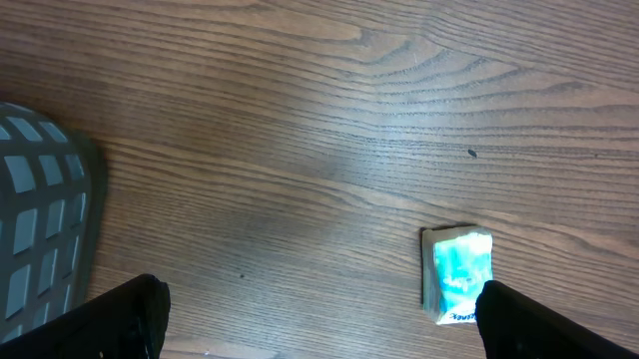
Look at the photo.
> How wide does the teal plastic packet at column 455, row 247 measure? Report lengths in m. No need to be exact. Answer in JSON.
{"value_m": 0.05}
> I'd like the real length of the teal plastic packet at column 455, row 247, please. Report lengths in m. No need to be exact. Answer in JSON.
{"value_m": 0.07}
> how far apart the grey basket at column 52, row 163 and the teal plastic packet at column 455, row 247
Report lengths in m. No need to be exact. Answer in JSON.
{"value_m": 0.27}
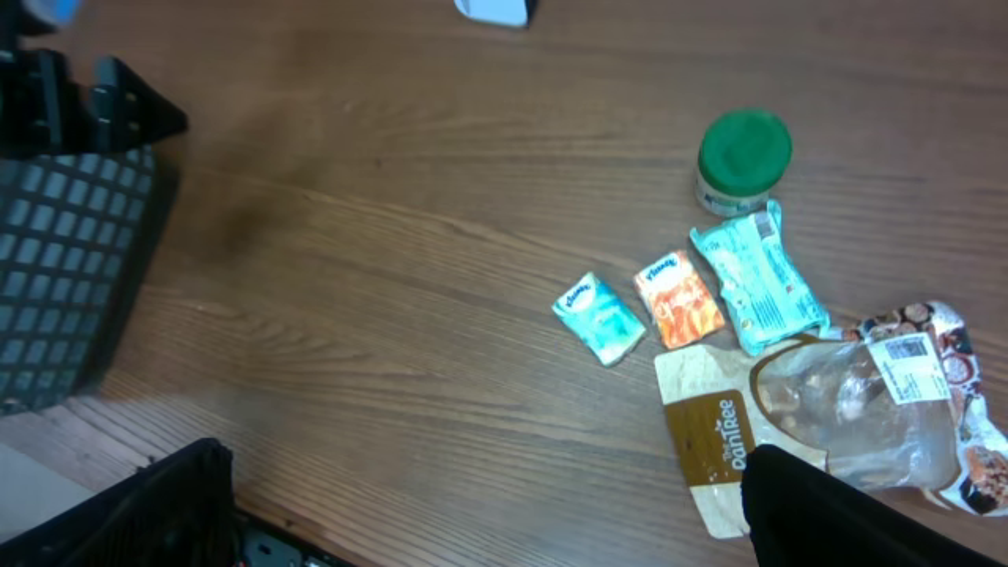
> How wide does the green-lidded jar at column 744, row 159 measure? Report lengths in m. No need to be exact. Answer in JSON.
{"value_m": 0.06}
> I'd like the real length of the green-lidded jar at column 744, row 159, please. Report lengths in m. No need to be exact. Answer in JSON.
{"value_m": 0.09}
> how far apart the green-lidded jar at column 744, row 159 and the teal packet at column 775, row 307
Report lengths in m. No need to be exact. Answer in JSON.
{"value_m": 0.12}
